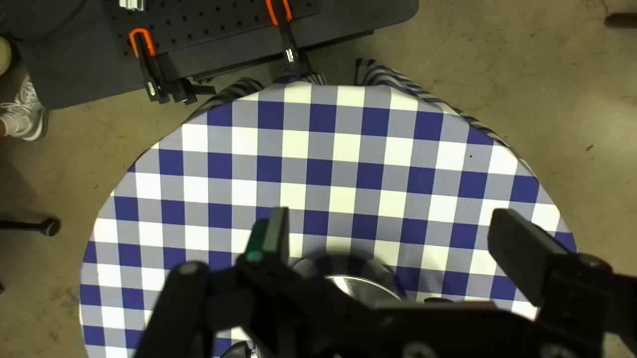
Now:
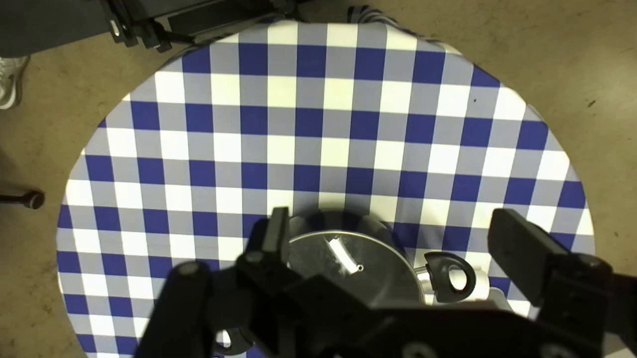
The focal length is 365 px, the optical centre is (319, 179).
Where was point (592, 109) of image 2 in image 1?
[590, 153]
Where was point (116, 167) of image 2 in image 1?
[141, 208]
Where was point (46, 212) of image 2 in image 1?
[63, 241]
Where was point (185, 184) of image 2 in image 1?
[204, 225]
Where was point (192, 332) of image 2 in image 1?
on the gripper
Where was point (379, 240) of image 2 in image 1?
[382, 285]
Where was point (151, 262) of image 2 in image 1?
hidden
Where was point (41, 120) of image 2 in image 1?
[64, 151]
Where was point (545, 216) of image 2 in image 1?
hidden
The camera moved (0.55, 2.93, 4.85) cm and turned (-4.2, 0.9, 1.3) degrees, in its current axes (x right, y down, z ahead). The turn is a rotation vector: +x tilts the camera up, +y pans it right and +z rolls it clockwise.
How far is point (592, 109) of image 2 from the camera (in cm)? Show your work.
Match in image 1: (590, 153)
Lens distortion: small
Corrected for the turn = (590, 153) rotated by (4.2, -0.9, -1.3) degrees = (583, 120)
Parallax in y = 120 - 109 = 11 px
Pixels from centre = 120 - 179 = -59 px
Depth = (focal length * move down - pixels from centre * move ahead) / parallax = (365 * 2.93 - (-59) * 4.85) / 11 = (1069.45 - (-286.15)) / 11 = 1355.6 / 11 = 123.2 cm
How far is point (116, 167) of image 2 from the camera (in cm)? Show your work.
Match in image 1: (141, 208)
Lens distortion: small
Corrected for the turn = (141, 208) rotated by (4.2, -0.9, -1.3) degrees = (135, 185)
Parallax in x = 135 - 116 = 19 px
Pixels from centre = 135 - 319 = -184 px
Depth = (focal length * move right - pixels from centre * move ahead) / parallax = (365 * 0.55 - (-184) * 4.85) / 19 = (200.75 - (-892.4)) / 19 = 1093.15 / 19 = 57.5 cm
